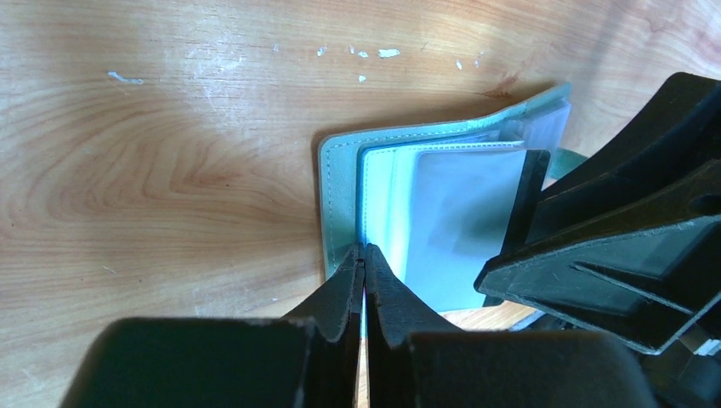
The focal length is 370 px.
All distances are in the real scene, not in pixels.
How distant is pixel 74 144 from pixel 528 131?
0.563ft

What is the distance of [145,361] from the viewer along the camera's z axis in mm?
31

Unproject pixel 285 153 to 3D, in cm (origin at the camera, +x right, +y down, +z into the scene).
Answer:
(-2.6, -1.7, 11.8)

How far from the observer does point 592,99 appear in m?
0.235

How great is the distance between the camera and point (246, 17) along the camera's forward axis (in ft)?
0.309

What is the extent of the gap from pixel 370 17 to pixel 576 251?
0.110m

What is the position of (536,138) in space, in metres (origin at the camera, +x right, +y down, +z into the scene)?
(0.084, -0.034, 0.181)

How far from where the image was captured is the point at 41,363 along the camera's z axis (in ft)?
0.326

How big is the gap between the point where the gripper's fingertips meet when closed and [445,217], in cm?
3.7

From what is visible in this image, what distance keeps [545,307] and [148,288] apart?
14.5 centimetres

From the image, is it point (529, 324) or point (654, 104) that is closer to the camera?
point (654, 104)

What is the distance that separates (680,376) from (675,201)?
0.301 meters

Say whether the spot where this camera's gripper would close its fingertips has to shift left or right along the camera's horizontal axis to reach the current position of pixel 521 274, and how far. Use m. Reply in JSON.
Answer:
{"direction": "right", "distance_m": 0.061}

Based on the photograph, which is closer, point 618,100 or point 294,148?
point 294,148

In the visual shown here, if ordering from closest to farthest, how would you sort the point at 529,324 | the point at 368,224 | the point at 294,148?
the point at 294,148, the point at 368,224, the point at 529,324

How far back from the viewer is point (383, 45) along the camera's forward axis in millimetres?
123

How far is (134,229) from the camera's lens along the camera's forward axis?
100 millimetres

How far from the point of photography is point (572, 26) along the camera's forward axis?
7.31 inches

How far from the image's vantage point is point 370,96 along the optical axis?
0.421ft

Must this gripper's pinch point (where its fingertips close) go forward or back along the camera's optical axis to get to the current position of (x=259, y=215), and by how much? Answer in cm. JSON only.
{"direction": "back", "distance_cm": 2.8}

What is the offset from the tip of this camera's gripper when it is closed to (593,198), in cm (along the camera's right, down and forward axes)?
(9.9, -2.1, 0.8)

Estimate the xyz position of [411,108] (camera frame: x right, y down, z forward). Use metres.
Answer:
(0.017, -0.039, 0.143)

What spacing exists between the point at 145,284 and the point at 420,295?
0.114m

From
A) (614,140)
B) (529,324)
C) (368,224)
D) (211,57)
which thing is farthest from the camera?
(529,324)

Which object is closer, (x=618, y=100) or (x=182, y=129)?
(x=182, y=129)

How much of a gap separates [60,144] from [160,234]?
3.3cm

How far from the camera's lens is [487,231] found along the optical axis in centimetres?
16.1
